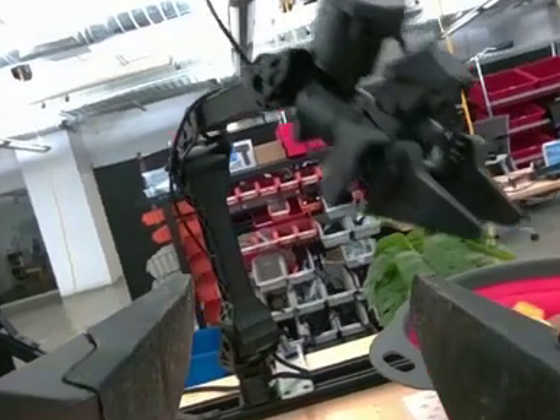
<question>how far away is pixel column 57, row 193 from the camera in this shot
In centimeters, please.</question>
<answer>Approx. 528.4cm</answer>
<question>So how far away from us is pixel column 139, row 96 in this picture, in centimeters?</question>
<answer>Approx. 523.2cm</answer>
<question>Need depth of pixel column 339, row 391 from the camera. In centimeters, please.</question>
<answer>Approx. 70.1cm</answer>
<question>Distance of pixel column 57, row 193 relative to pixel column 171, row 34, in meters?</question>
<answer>Approx. 2.304m</answer>
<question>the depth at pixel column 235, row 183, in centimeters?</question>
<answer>Approx. 239.4cm</answer>
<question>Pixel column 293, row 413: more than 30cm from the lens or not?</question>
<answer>Yes</answer>
